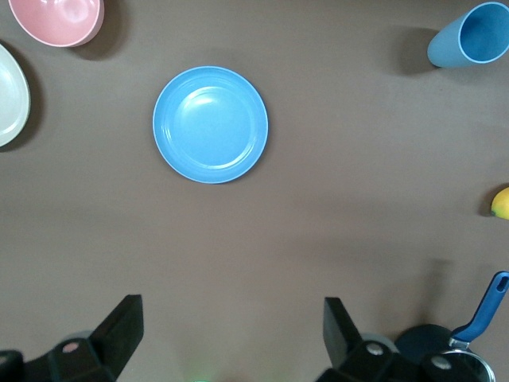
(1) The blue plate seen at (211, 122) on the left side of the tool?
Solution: Yes
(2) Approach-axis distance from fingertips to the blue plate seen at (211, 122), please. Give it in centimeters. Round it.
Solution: 40cm.
